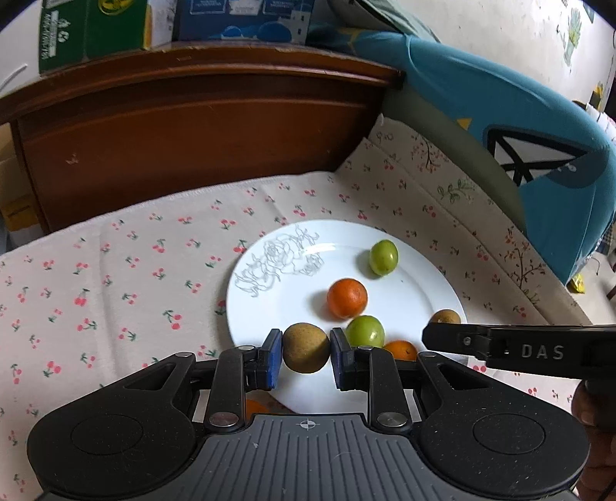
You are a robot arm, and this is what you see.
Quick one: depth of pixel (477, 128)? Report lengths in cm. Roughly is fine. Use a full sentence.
From the lens, pixel (477, 128) is about 24 cm away.

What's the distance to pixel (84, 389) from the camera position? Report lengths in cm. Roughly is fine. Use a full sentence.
Pixel (84, 389) appears at a camera distance of 14 cm.

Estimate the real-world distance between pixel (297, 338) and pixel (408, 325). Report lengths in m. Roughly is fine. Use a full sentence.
In the real scene, pixel (297, 338) and pixel (408, 325) are separated by 0.13 m, point to point.

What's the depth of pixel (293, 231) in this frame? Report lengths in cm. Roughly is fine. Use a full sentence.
Pixel (293, 231) is at a depth of 27 cm.

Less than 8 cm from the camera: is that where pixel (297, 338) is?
Nope

